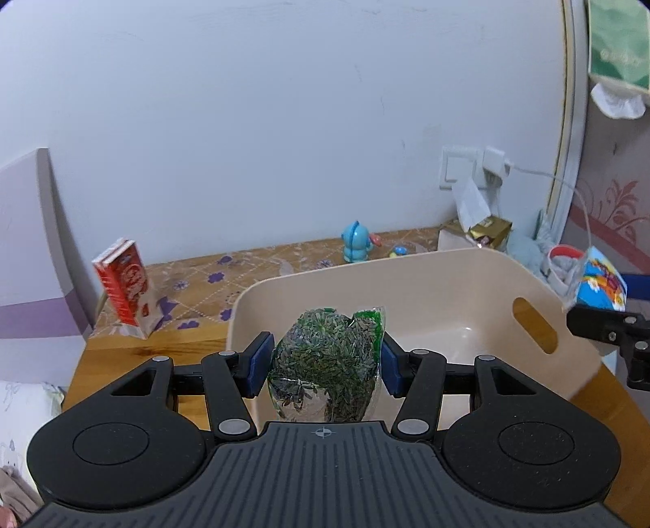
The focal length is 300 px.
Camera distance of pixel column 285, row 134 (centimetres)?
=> That's 47.6 cm.
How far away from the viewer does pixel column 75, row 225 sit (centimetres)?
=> About 46.2 cm.
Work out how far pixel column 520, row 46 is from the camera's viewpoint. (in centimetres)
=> Maybe 42.6 cm.
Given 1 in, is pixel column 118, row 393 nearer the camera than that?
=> No.
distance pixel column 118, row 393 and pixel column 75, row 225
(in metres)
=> roughly 0.611 m
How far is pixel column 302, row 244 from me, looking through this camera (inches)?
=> 22.7 in or so.
